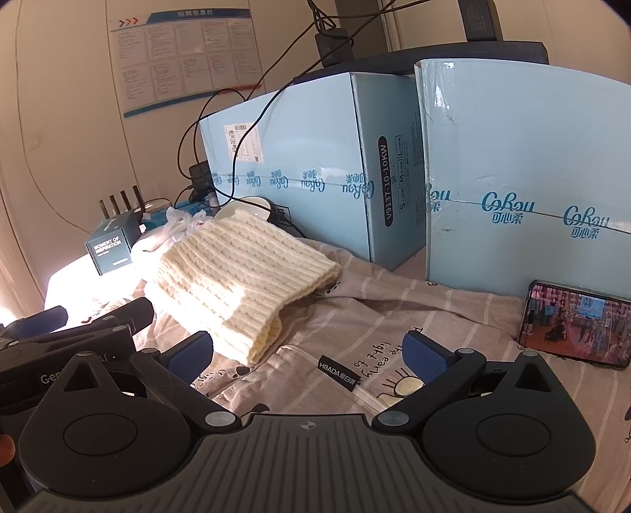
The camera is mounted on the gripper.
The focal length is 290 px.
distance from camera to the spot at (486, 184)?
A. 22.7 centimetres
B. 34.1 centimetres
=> A
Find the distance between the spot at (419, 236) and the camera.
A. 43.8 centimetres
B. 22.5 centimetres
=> A
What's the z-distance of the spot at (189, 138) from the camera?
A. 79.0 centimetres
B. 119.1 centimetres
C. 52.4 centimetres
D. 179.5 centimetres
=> D
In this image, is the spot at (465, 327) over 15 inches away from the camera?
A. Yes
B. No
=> B
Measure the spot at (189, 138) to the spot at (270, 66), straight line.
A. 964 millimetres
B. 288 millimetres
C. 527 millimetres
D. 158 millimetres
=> A
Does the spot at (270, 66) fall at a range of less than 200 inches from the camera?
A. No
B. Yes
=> B
